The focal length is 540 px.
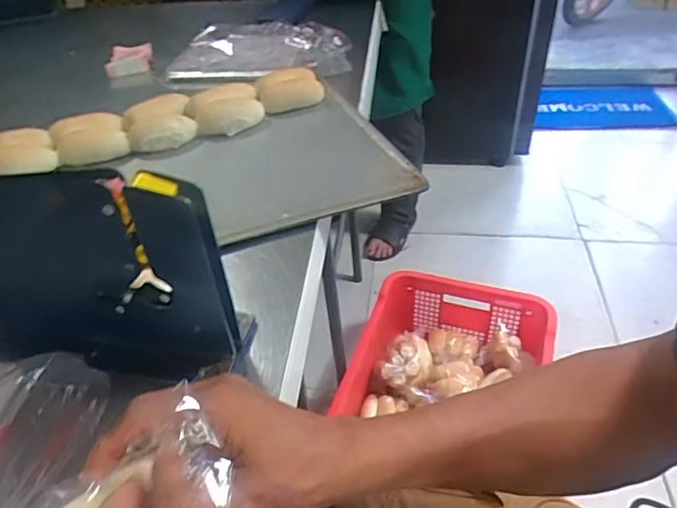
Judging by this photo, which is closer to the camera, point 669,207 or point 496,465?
point 496,465

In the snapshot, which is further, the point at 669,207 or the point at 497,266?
the point at 669,207

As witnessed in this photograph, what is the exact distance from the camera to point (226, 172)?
666 mm

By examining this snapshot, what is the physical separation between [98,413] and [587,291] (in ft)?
4.88

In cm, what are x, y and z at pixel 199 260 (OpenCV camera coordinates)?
(-8.7, 0.4, 33.7)

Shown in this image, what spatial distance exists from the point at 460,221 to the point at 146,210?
1.35 meters

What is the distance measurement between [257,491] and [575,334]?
117.1cm

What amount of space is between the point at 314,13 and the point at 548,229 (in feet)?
3.03

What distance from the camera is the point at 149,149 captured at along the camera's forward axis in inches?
24.53

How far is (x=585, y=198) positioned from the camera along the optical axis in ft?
5.42

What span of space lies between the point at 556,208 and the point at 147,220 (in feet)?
4.98

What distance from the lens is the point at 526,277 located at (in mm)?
1590

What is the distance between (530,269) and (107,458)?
4.833ft

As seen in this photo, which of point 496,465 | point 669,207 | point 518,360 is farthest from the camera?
point 669,207

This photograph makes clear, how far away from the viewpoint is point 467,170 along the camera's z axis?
1.81 meters

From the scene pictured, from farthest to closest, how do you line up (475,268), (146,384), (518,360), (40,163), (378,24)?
(475,268) > (518,360) > (378,24) > (40,163) > (146,384)

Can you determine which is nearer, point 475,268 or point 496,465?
point 496,465

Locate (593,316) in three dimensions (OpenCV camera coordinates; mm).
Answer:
(595, 145, 1289)

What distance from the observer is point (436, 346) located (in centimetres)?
124.0

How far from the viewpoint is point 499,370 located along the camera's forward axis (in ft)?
3.68

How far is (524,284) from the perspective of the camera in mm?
1603

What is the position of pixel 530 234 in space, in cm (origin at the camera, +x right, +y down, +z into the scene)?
(55.1, -5.8, 157.6)

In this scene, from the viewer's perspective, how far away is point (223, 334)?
1.228ft
